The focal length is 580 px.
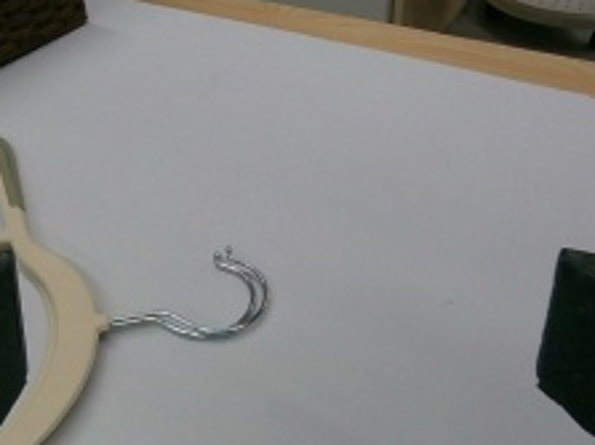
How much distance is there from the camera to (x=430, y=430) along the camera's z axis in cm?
22.6

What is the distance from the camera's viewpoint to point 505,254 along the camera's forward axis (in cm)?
29.9

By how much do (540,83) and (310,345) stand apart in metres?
0.314

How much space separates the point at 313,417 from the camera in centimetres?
23.0

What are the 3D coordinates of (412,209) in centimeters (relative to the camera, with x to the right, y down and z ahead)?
(6.1, -0.7, 32.6)

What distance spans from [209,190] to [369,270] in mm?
109

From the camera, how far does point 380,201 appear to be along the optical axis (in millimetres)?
331

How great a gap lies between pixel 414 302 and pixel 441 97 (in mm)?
191

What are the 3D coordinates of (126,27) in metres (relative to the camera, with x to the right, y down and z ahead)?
(-0.160, -0.182, 0.530)

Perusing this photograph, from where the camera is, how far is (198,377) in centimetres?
24.3

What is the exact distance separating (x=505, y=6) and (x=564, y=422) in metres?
1.801

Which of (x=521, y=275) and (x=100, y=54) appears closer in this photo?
(x=521, y=275)

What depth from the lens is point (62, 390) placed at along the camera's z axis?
23.3 centimetres

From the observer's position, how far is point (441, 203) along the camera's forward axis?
1.080 feet

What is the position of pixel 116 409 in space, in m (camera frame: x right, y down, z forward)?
(-0.075, 0.077, 0.231)

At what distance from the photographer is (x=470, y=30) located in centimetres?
186.5

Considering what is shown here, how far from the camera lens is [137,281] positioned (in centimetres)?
28.6

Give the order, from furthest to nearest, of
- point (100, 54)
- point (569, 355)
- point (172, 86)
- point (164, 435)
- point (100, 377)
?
1. point (100, 54)
2. point (172, 86)
3. point (100, 377)
4. point (164, 435)
5. point (569, 355)

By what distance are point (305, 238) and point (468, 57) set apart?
0.902 feet

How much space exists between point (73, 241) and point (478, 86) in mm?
294

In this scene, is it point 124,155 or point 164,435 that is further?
point 124,155

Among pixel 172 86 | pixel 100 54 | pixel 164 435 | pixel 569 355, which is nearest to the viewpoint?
pixel 569 355

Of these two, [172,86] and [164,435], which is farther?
[172,86]
